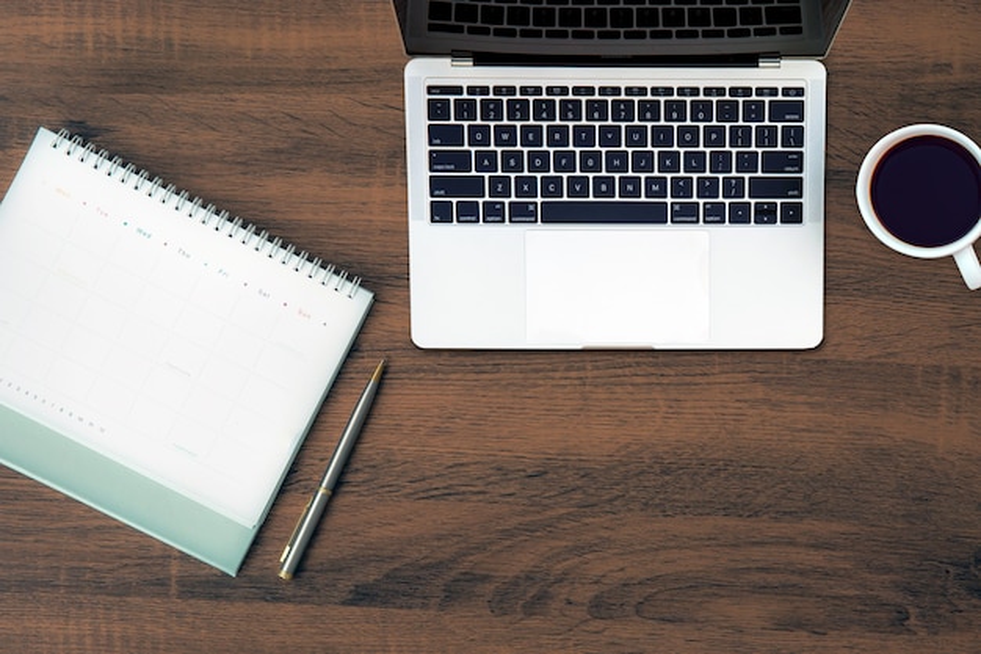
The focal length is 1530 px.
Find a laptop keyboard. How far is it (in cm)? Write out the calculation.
Location: (615, 154)
Edge pixels: (427, 154), (803, 157)
Span in the image = √((803 - 427)² + (157 - 154)²) = 376 px
Real span ≈ 25.2 cm
Depth = focal length · real span / span in the image = 1530 · 25.2 / 376 = 102.5 cm
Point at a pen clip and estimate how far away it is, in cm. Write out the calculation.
Location: (295, 532)
Edge pixels: (281, 562), (312, 497)
Span in the image = √((312 - 281)² + (562 - 497)²) = 72 px
Real span ≈ 4.8 cm
Depth = focal length · real span / span in the image = 1530 · 4.8 / 72 = 102.0 cm
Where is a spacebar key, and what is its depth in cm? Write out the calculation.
Location: (605, 212)
Edge pixels: (541, 212), (666, 212)
Span in the image = 666 - 541 = 125 px
Real span ≈ 8.4 cm
Depth = focal length · real span / span in the image = 1530 · 8.4 / 125 = 102.8 cm
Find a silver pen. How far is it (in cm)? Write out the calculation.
Location: (328, 479)
Edge pixels: (282, 577), (384, 359)
Span in the image = √((384 - 282)² + (577 - 359)²) = 241 px
Real span ≈ 16.2 cm
Depth = focal length · real span / span in the image = 1530 · 16.2 / 241 = 102.8 cm
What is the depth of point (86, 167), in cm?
102.8
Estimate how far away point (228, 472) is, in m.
1.03
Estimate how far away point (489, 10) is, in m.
1.00
